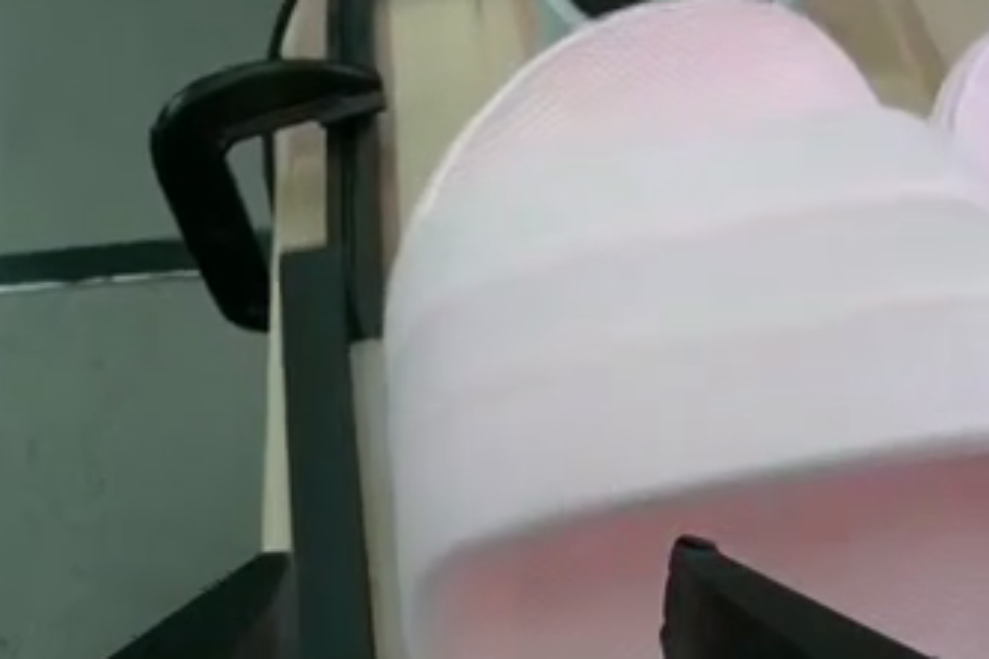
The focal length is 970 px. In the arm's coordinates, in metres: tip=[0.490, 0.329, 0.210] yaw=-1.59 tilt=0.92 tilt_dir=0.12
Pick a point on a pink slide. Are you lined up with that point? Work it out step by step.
Pink slide: at (741, 339)
Spot straight below the gripper: (486, 637)
Error right in the picture ≈ 0.035 m
Error up in the picture ≈ 0.031 m
Picture right, in the arm's axes = (cos(yaw), sin(yaw)) = (cos(-1.59), sin(-1.59)) = (-0.019, -1.000)
Picture up, in the arm's axes = (-sin(yaw), cos(yaw)) = (1.000, -0.019)
Move = error right × picture right + error up × picture up = 0.035 × (-0.019, -1.000) + 0.031 × (1.000, -0.019) = (0.030, -0.036) m
Target = tip + move = (0.490, 0.329) + (0.030, -0.036) = (0.520, 0.293) m
Length of the move = √(0.030² + (-0.036)²) = 0.047 m
Lined up (within 0.02 m)? 0.047 ≥ 0.02, so no
